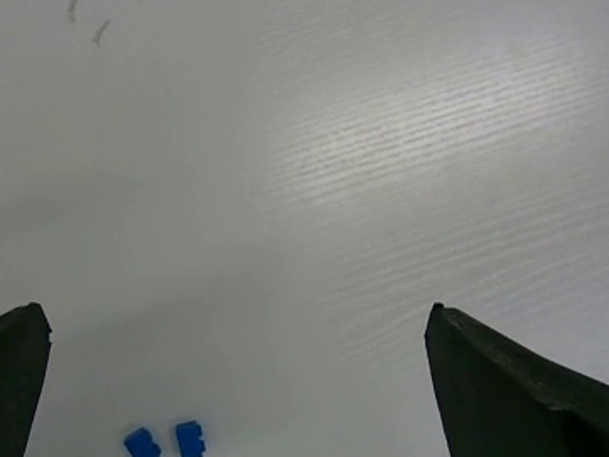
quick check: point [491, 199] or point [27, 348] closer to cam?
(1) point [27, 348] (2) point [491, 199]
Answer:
(1) point [27, 348]
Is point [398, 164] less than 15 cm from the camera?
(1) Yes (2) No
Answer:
(2) No
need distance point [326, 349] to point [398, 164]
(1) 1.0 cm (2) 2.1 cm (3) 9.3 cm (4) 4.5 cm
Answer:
(3) 9.3 cm
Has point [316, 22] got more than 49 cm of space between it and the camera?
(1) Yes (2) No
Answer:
(2) No
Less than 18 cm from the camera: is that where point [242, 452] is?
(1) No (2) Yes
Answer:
(1) No
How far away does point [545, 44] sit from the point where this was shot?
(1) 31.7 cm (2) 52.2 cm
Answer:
(1) 31.7 cm
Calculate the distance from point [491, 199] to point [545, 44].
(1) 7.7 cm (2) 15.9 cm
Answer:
(1) 7.7 cm
